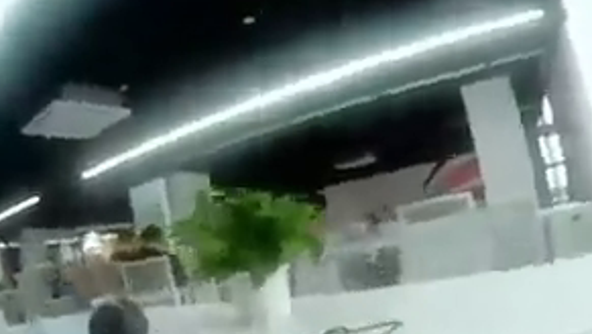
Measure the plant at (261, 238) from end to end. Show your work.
Actual span ≈ 34.1 cm
Endpoints: (176, 227), (321, 247)
Apparent span = √((321 - 176)² + (247 - 227)²) = 146 px
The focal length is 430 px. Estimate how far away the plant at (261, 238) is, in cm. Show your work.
Distance from the camera = focal length × actual span / apparent span = 430 × 34.1 / 146 = 100.4 cm
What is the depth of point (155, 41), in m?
3.066
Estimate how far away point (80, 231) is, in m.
4.718
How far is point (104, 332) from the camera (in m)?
0.574
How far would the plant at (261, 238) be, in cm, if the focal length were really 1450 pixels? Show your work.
Distance from the camera = focal length × actual span / apparent span = 1450 × 34.1 / 146 = 338.7 cm
